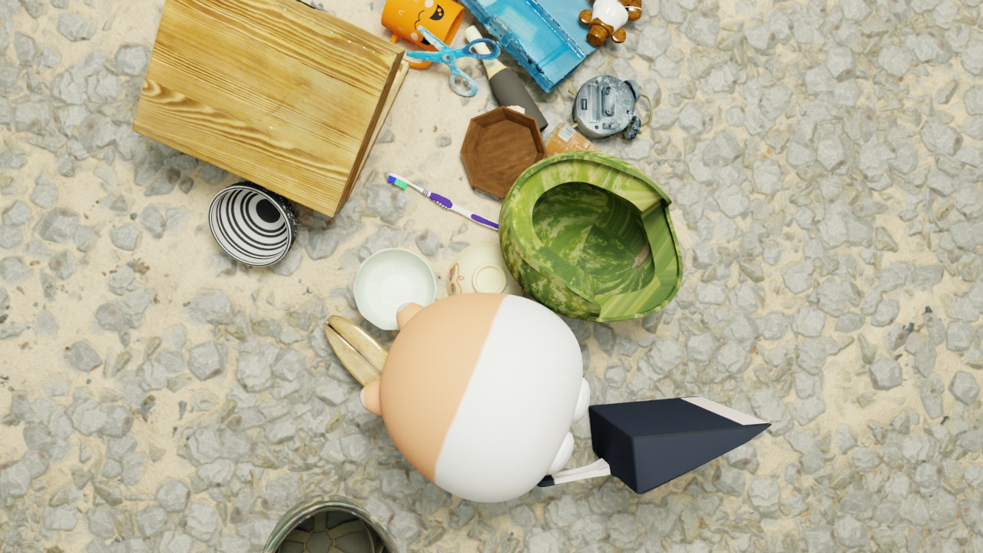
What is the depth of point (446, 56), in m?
0.995
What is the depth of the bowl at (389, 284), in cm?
101.1
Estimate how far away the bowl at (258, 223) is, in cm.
99.1
